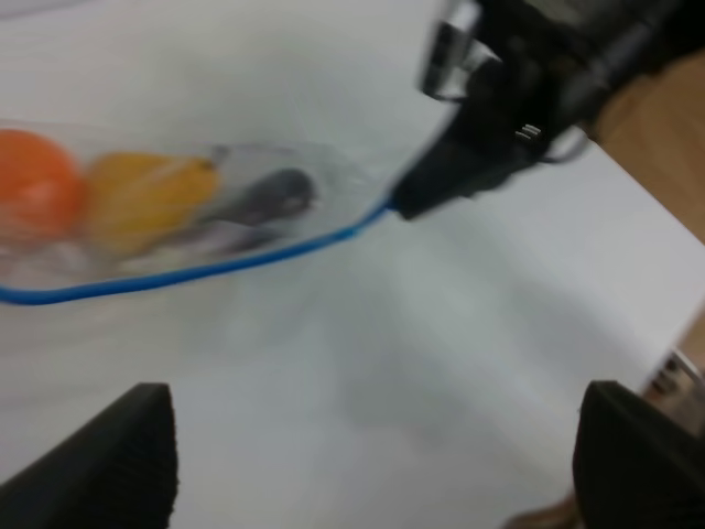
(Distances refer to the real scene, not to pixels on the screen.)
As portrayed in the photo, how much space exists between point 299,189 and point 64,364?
0.766ft

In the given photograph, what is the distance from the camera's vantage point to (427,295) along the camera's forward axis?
0.534 metres

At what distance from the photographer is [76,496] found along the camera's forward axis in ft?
0.285

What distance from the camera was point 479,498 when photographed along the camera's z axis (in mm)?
448

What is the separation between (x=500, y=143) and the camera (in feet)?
1.136

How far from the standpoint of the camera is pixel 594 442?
0.115m

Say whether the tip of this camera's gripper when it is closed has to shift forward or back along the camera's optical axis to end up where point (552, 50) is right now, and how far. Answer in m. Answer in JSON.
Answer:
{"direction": "forward", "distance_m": 0.193}

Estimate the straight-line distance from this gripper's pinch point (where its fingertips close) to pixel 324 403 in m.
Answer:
0.331

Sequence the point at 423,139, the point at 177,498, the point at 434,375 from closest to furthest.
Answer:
1. the point at 177,498
2. the point at 434,375
3. the point at 423,139

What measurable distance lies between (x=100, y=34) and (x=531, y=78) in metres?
0.414

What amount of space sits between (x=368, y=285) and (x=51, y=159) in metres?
0.237

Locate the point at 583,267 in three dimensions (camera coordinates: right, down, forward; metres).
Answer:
(0.207, -0.001, 0.618)

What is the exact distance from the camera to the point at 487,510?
445 millimetres

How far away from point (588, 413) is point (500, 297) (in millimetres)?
450

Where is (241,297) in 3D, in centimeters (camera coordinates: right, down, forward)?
(-8.3, 2.0, 47.5)

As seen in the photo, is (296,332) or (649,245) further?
(649,245)

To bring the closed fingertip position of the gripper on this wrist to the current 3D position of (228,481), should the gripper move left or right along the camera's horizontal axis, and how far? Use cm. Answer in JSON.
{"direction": "left", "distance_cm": 8.0}

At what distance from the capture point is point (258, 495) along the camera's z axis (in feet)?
1.312

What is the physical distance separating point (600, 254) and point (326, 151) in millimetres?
277

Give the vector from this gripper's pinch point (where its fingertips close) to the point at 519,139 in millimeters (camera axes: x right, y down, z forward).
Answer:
(78, -95, 215)

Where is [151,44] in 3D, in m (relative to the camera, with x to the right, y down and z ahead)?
(-0.183, -0.198, 0.597)

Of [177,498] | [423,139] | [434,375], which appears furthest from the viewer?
[423,139]

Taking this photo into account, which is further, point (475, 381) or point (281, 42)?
point (281, 42)

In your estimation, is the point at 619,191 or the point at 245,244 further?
the point at 619,191

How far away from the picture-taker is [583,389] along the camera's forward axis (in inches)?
21.01

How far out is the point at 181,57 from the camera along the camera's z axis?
23.56 inches

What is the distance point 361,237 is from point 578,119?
0.249 metres
